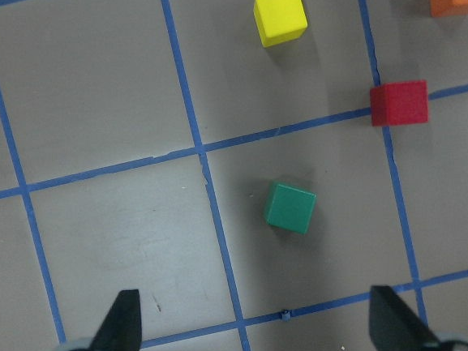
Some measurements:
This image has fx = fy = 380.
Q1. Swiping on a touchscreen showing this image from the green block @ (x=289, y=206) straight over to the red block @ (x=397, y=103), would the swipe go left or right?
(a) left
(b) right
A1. b

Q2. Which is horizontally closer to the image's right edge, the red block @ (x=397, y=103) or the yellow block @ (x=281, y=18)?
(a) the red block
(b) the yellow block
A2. a

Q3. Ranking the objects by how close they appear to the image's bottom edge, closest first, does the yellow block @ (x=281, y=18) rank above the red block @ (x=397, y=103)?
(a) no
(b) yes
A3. a

